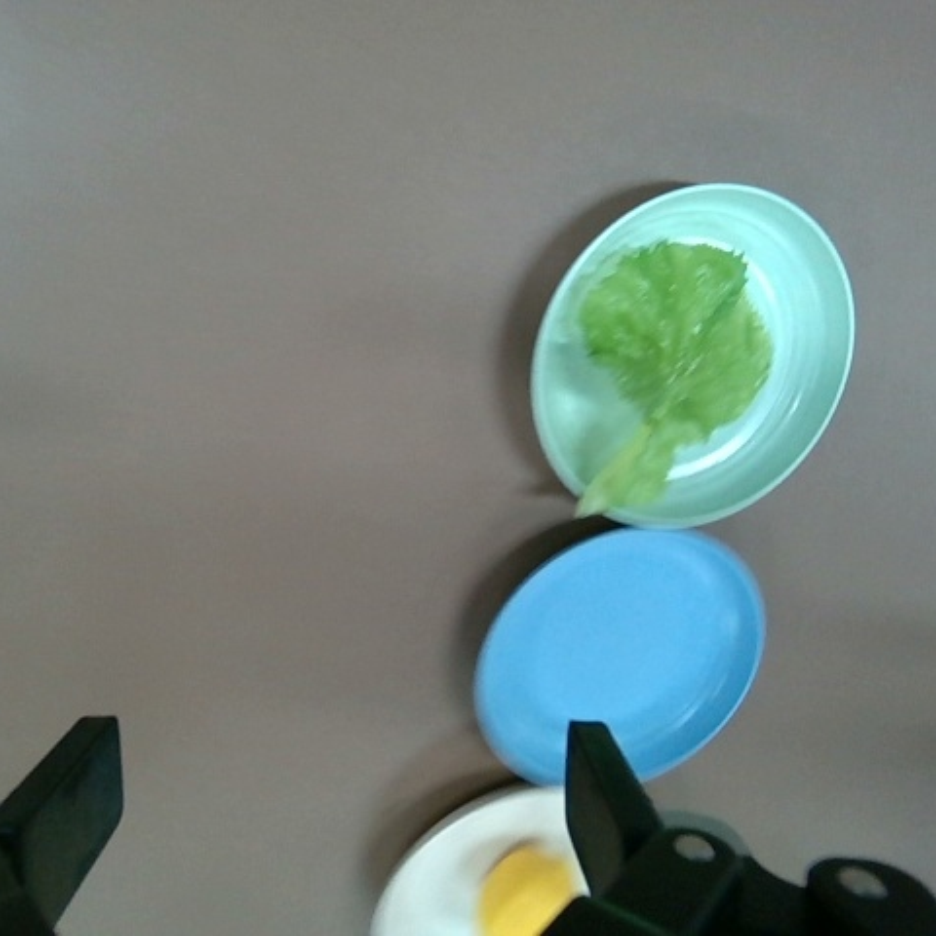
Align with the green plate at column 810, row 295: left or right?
right

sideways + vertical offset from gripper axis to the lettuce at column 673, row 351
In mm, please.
right 174 mm, then up 110 mm

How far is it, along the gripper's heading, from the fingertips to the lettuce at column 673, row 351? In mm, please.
approx. 284 mm

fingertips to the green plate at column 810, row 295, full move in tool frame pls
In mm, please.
right 258 mm, then up 144 mm, then forward 293 mm

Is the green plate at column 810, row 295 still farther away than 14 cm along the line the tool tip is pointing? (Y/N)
Y

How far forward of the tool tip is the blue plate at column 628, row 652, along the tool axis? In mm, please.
approx. 343 mm

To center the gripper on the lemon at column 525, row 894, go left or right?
right

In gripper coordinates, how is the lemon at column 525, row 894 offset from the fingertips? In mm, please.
right 103 mm, then down 258 mm, then forward 336 mm

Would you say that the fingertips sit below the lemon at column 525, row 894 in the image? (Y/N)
N

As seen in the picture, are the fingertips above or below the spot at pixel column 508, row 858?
above

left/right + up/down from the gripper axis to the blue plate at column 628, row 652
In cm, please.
right 17.2 cm, then down 8.8 cm

